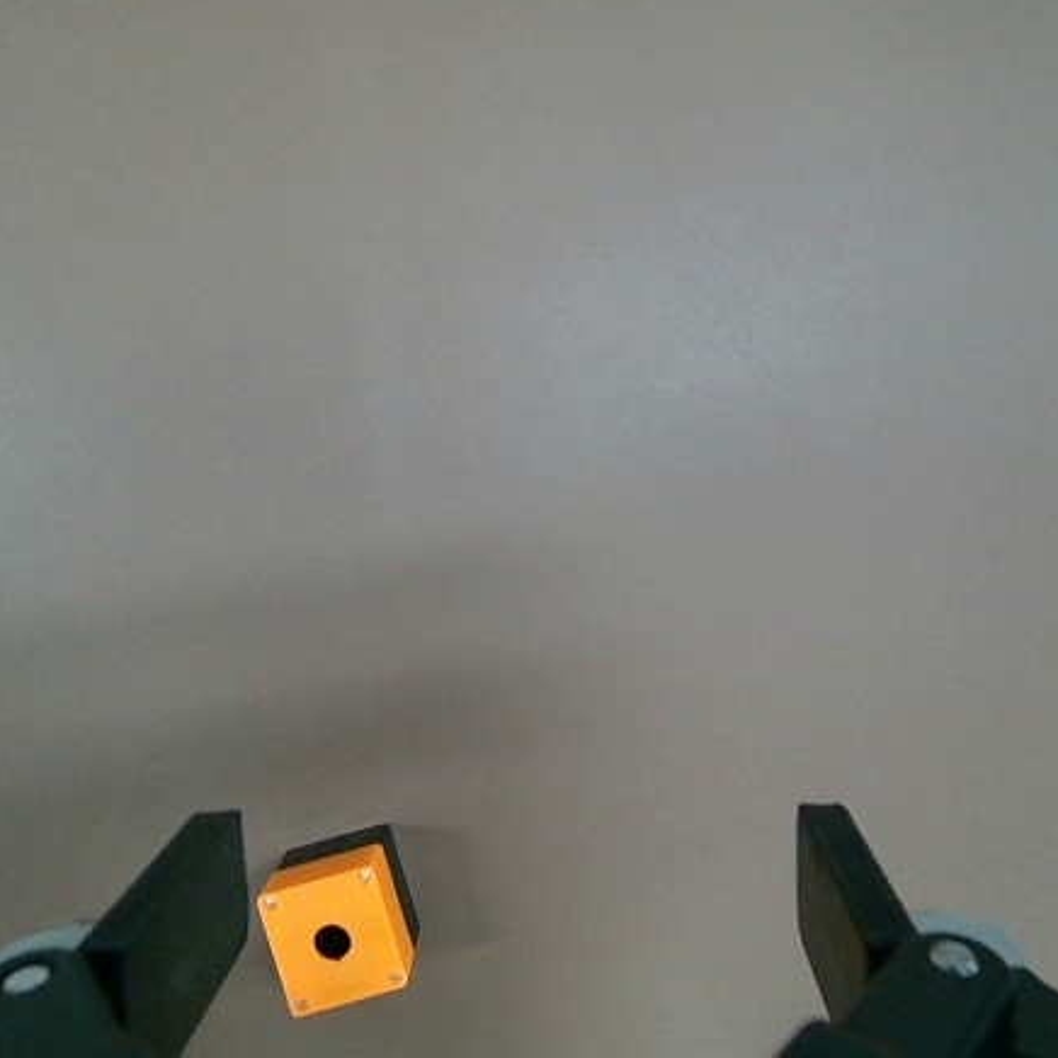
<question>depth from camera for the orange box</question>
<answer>55.9cm.</answer>
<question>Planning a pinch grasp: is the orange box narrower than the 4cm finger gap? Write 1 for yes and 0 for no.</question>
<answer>0</answer>
